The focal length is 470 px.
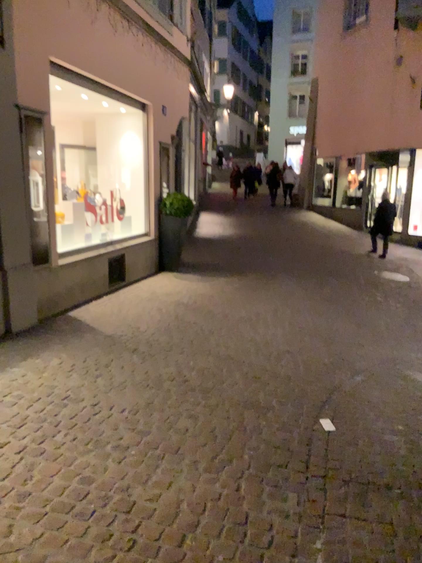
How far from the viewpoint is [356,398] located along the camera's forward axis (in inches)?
144

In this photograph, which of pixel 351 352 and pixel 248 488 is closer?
pixel 248 488

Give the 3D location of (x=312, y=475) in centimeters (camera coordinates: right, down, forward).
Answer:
(54, 105, 247)

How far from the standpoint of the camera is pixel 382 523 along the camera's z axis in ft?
6.91

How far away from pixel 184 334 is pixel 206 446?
7.34ft

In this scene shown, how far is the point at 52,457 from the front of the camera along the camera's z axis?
2418mm

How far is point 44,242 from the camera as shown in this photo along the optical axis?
4699 millimetres

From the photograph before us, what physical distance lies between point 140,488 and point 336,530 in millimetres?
904

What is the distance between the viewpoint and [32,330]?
4.45 metres

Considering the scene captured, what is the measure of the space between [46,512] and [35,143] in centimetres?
351

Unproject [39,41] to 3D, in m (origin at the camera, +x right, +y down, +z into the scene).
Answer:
(-1.67, -2.28, 4.60)

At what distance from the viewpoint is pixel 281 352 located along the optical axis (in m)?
4.70

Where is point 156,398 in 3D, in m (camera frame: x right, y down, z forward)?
(-0.38, 0.86, 3.28)

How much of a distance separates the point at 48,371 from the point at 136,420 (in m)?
1.00

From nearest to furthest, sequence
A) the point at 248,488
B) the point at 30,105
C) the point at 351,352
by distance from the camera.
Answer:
the point at 248,488, the point at 30,105, the point at 351,352

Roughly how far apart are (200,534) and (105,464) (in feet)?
2.19

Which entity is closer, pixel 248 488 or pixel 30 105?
pixel 248 488

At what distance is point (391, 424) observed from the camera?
125 inches

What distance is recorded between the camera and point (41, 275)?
4.62 meters

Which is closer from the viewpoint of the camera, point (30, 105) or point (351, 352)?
point (30, 105)

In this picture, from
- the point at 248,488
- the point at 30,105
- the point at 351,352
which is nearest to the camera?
the point at 248,488

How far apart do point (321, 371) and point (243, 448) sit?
1768 millimetres

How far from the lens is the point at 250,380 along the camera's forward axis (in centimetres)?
383
